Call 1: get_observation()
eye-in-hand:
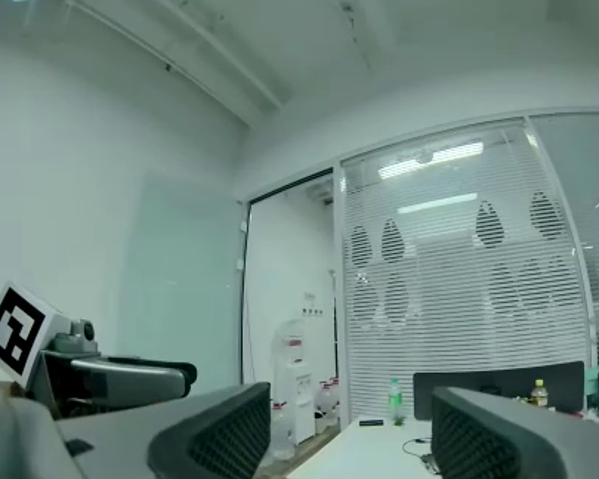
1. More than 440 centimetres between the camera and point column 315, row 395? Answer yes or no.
no
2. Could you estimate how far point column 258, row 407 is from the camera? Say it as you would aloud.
eight centimetres
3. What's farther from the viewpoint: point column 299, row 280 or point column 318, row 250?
point column 318, row 250
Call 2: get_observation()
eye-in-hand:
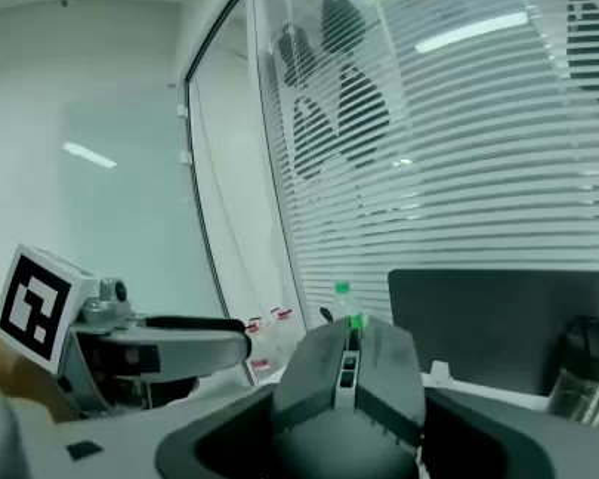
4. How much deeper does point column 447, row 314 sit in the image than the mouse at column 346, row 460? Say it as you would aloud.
twenty-six centimetres
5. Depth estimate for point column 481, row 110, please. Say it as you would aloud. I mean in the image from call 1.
one hundred one centimetres
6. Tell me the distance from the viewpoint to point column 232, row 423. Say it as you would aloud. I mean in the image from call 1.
six centimetres
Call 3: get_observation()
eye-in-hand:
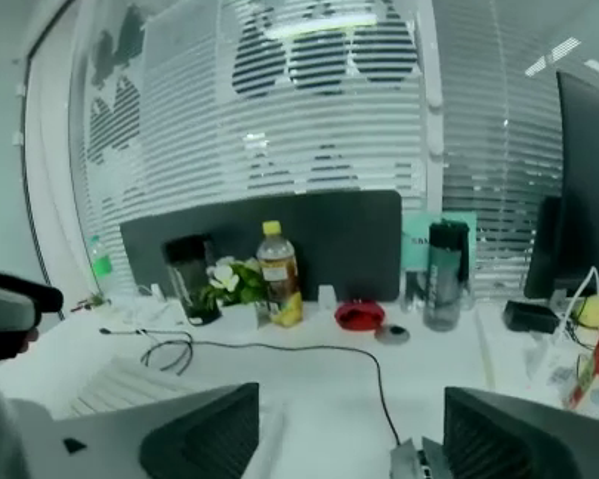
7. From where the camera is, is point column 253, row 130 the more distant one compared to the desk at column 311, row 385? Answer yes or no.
yes
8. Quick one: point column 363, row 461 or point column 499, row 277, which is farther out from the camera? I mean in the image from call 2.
point column 499, row 277
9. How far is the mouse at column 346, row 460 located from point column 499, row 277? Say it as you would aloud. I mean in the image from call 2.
thirty-four centimetres
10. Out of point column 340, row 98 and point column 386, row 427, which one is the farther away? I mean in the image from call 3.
point column 340, row 98
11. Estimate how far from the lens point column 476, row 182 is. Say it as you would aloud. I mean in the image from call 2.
thirty-one centimetres
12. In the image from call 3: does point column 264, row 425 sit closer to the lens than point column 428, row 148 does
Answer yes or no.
yes
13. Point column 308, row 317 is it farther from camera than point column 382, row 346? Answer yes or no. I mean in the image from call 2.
yes
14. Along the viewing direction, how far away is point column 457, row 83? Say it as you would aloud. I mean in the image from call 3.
thirty-five centimetres
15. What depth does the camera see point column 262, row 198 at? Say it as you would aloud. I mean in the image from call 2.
one hundred ninety-five centimetres
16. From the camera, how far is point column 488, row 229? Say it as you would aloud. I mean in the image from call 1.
eighty-seven centimetres
